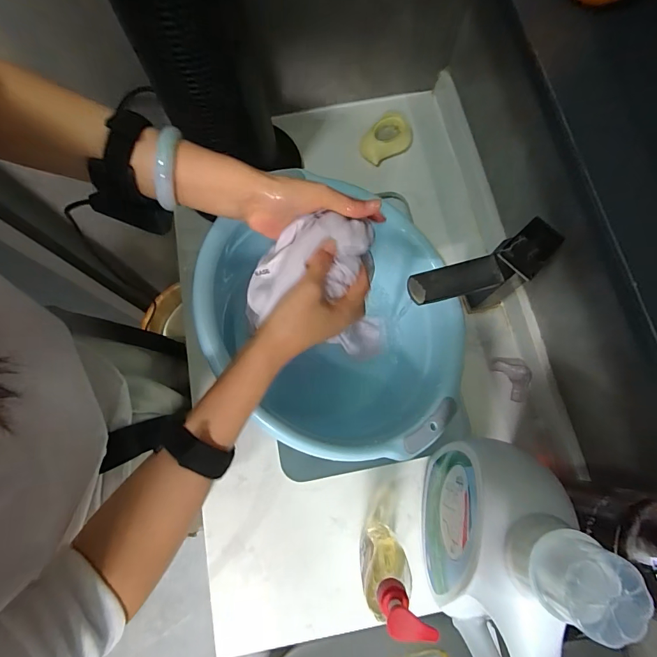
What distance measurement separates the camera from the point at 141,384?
0.440m

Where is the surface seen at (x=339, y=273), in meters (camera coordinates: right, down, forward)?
(0.010, -0.053, 0.362)

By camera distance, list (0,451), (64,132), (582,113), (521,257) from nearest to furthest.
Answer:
(0,451) → (64,132) → (582,113) → (521,257)

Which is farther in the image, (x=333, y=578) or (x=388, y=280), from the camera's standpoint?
(x=388, y=280)

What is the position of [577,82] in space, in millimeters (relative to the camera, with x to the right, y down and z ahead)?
(212, -210, 322)

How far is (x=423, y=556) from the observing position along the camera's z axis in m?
0.475

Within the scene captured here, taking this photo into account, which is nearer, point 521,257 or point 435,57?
point 521,257

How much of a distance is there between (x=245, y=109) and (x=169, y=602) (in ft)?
4.590

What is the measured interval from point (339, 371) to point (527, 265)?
0.319 meters

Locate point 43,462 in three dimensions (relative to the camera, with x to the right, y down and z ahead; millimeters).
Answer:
(-197, 93, 261)

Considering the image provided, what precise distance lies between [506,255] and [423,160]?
0.406m

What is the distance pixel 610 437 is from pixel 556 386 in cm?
9.2

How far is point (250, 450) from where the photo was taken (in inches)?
20.75

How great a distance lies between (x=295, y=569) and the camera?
504mm

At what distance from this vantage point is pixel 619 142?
320mm

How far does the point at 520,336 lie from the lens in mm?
568

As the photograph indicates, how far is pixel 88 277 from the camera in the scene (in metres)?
0.897

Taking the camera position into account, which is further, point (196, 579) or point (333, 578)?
point (196, 579)

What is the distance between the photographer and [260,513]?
517mm

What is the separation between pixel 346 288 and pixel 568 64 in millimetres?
266

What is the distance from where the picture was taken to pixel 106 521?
0.916 ft

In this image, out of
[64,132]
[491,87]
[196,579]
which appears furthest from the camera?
[196,579]

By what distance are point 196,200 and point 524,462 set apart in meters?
0.380
